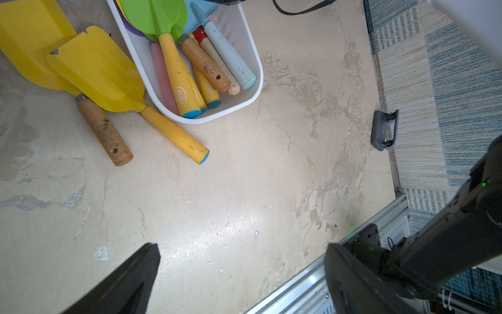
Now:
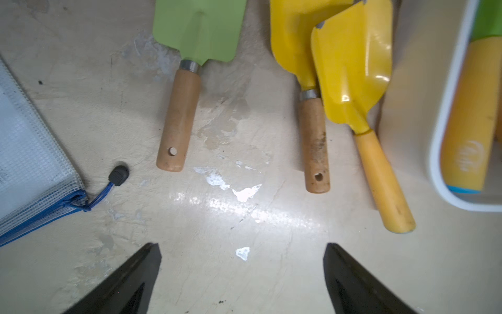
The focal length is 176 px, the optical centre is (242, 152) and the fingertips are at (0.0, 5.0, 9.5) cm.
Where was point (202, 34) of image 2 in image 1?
out of view
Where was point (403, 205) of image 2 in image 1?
[192, 142]
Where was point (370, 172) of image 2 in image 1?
[164, 133]
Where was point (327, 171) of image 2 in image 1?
[120, 144]
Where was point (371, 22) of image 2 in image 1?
[101, 42]
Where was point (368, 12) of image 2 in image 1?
[93, 37]
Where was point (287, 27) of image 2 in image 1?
[36, 60]
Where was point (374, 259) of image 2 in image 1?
[218, 192]
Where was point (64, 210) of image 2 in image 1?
out of view
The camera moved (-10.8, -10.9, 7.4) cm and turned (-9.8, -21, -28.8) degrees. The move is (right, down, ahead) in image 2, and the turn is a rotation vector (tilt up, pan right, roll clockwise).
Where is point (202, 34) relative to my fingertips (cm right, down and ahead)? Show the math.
Same point in image 1: out of view, so can't triangulate
Depth by eye ≈ 14.6 cm
Right of the camera ≈ -3.3 cm
Down from the camera ≈ -9.1 cm
Offset = (right, down, depth) - fingertips = (-3.3, -9.1, 14.6) - (0.0, 5.0, 9.5) = (-3.3, -14.1, 5.1) cm
Between the fingers? no
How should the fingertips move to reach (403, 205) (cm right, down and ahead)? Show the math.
Same point in image 1: (192, 142)
Lens distortion: small
With the camera's turn undone = (192, 142) rotated by (9.8, 21, 28.8) degrees = (273, 106)
Parallax in x = 273 - 403 = -130 px
Pixels from centre = 273 - 242 = 31 px
Depth = (focal length · move right - pixels from centre · move ahead) / parallax = (176 · (-10.8) - 31 · 7.4) / (-130) = (-1900.8 - 229.4) / (-130) = -2130.2 / (-130) = 16.4 cm
Right of the camera ≈ 15.1 cm
Down from the camera ≈ 4.7 cm
Offset = (right, down, depth) - fingertips = (15.1, 4.7, 16.4) - (0.0, 5.0, 9.5) = (15.1, -0.3, 6.9) cm
Between the fingers? no
